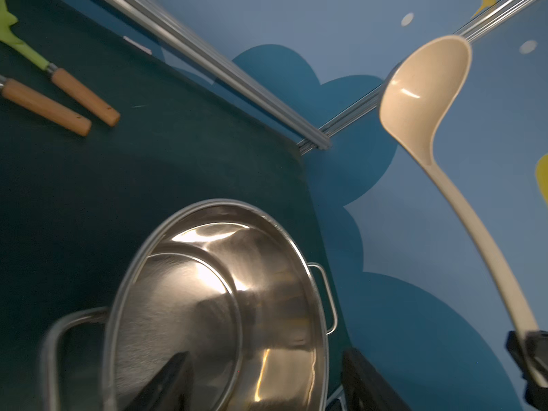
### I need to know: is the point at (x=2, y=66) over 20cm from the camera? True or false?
true

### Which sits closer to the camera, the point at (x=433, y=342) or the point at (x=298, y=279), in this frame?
The closer one is the point at (x=298, y=279).

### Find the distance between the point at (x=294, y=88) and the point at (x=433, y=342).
That's roughly 72.1cm.

